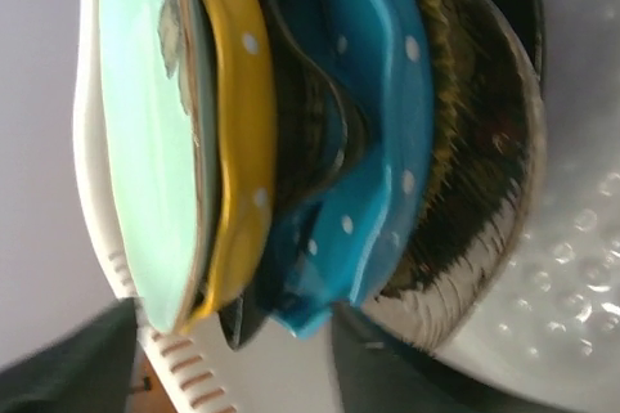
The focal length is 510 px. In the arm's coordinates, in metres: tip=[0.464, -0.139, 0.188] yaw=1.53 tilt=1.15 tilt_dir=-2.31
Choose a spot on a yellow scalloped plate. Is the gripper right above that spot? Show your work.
Yellow scalloped plate: pixel (247, 116)
Spot straight below the gripper: (456, 260)
Error right in the picture ≈ -0.017 m
Error up in the picture ≈ 0.055 m
Picture right, in the arm's axes = (cos(yaw), sin(yaw)) = (cos(1.53), sin(1.53)) = (0.041, 0.999)
Picture up, in the arm's axes = (-sin(yaw), cos(yaw)) = (-0.999, 0.041)
Move = error right * picture right + error up * picture up = -0.017 * (0.041, 0.999) + 0.055 * (-0.999, 0.041) = (-0.056, -0.015) m
New position = tip + move = (0.464, -0.139) + (-0.056, -0.015) = (0.408, -0.154) m
Distance to move = sqrt((-0.056)^2 + (-0.015)^2) = 0.058 m
Lined up (within 0.02 m)? 0.058 >= 0.02, so no
